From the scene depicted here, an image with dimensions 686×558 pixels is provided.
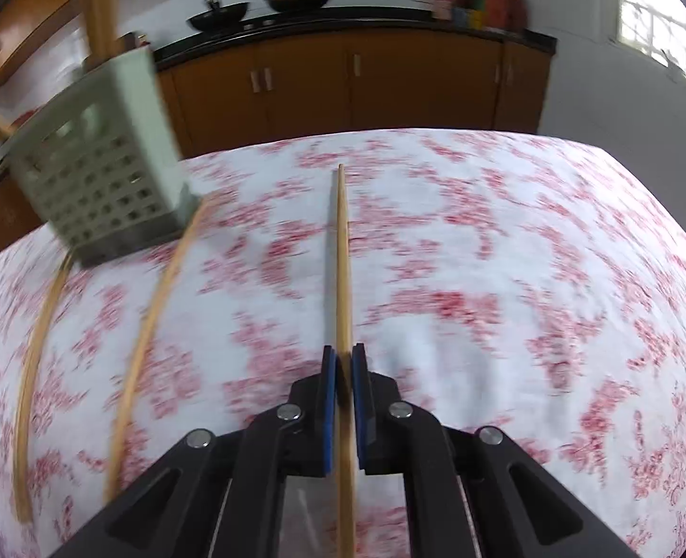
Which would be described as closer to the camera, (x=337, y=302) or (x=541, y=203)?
(x=337, y=302)

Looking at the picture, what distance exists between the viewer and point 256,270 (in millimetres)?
167

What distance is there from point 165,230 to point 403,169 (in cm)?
19.9

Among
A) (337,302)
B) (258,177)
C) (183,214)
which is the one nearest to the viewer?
(337,302)

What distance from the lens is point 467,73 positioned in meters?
1.050

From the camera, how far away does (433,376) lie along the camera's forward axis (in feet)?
0.395

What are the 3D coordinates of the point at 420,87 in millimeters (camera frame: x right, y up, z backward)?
(358, 886, -1108)

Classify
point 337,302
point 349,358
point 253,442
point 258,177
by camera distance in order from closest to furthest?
point 253,442 → point 349,358 → point 337,302 → point 258,177

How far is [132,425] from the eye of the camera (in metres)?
0.105

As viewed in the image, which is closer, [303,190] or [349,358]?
[349,358]

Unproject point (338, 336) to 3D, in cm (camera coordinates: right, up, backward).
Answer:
(-0.2, -2.7, -13.7)

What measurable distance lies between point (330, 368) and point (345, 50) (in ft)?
4.237

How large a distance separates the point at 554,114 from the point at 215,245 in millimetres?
1834

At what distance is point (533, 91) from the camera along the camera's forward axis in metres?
1.105

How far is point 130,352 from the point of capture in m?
0.132

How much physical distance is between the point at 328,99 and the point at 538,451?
1.345 m

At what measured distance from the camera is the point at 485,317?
0.452ft

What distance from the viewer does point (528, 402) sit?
0.347 feet

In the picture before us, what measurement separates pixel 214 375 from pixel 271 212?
122 mm

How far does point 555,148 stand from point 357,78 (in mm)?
1049

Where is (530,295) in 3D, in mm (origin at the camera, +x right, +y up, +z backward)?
(109, -9, -144)

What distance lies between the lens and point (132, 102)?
0.369 ft
